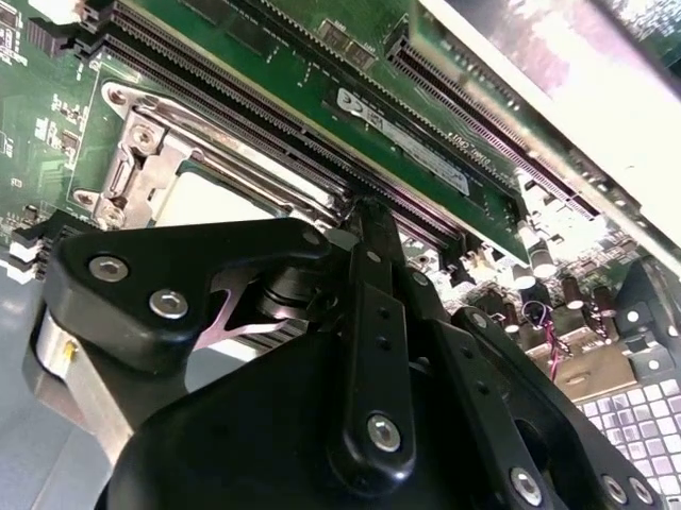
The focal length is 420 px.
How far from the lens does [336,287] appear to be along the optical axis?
0.367 ft

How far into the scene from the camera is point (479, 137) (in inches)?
5.29

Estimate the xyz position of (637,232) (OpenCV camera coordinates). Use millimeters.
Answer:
(44, -3, 62)

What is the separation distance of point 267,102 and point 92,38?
4.8cm

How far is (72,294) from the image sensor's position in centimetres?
7.0

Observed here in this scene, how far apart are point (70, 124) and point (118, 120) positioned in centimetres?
1.9

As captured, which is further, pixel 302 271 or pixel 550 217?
pixel 550 217

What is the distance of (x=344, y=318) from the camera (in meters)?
0.094

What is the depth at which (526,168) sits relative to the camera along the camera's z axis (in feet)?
0.421

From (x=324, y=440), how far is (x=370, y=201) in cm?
9.6

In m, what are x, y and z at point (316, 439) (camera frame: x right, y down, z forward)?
(-0.004, 0.030, 0.067)

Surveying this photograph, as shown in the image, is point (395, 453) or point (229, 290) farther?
point (229, 290)

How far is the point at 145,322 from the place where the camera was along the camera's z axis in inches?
2.72

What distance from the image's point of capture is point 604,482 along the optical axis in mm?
78

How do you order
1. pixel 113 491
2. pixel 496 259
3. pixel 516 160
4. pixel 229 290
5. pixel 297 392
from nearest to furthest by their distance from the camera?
pixel 113 491
pixel 297 392
pixel 229 290
pixel 516 160
pixel 496 259

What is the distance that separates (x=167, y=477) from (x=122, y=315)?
2.8 centimetres

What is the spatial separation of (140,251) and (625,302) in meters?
0.187

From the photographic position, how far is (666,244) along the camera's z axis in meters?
0.065

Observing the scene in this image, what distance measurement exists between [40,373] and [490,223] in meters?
0.117

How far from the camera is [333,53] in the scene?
11.8cm

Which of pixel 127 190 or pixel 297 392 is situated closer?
pixel 297 392

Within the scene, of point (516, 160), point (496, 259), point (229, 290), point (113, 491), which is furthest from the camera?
point (496, 259)

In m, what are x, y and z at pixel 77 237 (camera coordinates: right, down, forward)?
(-0.048, -0.003, 0.077)
